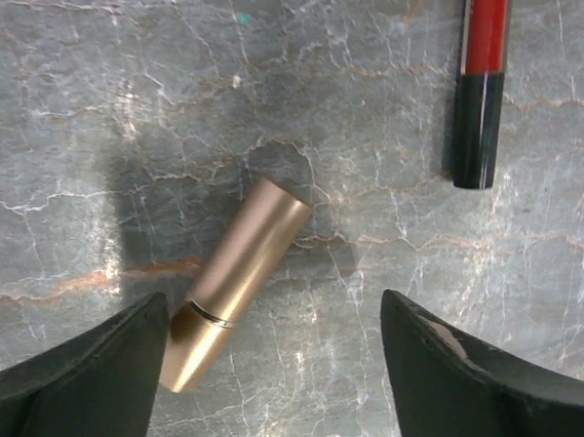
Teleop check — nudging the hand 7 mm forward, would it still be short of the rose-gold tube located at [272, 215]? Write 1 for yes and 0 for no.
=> 1
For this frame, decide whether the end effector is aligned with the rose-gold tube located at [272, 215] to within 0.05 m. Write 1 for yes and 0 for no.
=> 1
